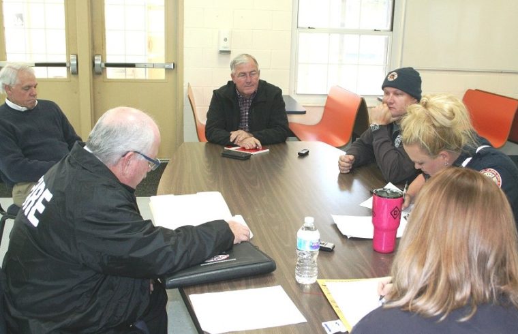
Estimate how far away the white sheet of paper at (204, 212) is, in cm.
211.5
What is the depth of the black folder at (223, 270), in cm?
160.5
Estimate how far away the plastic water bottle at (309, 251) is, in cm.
161.4
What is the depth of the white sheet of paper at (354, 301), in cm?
149.8
